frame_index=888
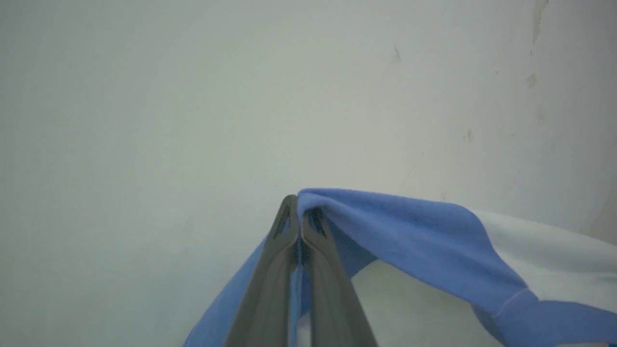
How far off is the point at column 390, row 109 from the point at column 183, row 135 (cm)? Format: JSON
{"result_cm": 17}
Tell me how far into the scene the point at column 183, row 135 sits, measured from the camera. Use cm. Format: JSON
{"result_cm": 17}
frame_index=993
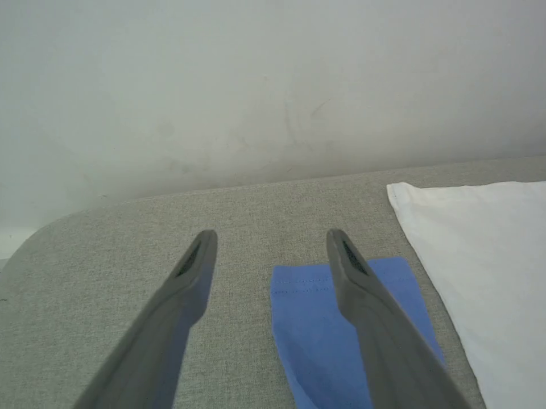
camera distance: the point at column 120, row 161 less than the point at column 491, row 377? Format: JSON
{"result": false}
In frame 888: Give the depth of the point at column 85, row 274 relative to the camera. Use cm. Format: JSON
{"result_cm": 17}
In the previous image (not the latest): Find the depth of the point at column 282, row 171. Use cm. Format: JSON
{"result_cm": 19}
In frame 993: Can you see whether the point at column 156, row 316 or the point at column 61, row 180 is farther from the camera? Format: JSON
{"result": "point at column 61, row 180"}
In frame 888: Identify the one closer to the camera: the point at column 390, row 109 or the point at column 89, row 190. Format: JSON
{"result": "point at column 89, row 190"}
